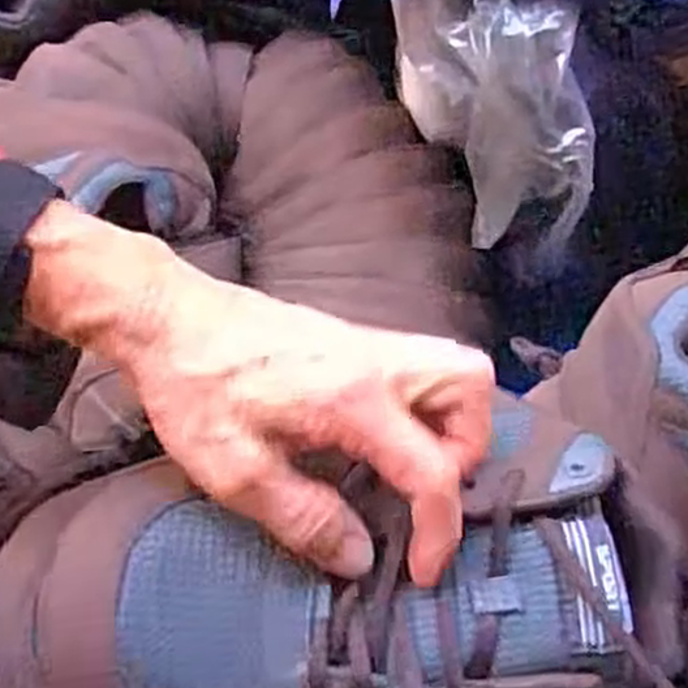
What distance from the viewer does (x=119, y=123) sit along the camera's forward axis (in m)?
0.634

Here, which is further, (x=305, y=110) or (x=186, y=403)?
(x=305, y=110)

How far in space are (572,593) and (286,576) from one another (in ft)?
0.318

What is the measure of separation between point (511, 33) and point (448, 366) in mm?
276

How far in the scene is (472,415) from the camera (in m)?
0.356

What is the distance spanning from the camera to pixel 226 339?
1.092 feet

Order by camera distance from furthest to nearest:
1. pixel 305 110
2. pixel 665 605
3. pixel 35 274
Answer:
pixel 305 110, pixel 665 605, pixel 35 274

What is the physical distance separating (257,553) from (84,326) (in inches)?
3.73

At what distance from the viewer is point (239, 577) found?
0.348 metres

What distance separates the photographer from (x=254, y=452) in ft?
1.069

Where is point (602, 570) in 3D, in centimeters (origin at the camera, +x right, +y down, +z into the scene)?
(9.0, 7.6, 35.5)

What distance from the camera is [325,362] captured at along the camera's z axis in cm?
32.9

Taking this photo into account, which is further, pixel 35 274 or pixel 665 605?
pixel 665 605

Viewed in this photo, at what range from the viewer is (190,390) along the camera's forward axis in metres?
0.330

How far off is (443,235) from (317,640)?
38.0cm

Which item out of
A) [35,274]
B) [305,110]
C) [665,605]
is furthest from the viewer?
[305,110]

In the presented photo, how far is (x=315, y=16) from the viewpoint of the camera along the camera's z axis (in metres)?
0.757

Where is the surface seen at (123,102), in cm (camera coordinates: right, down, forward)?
(-14.4, -15.8, 64.1)

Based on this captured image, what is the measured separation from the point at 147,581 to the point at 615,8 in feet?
1.382

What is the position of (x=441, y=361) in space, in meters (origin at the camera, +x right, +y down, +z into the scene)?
(0.034, 0.005, 0.352)

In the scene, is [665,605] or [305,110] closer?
[665,605]

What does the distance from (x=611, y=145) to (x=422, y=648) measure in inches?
15.70

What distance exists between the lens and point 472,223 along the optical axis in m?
0.671
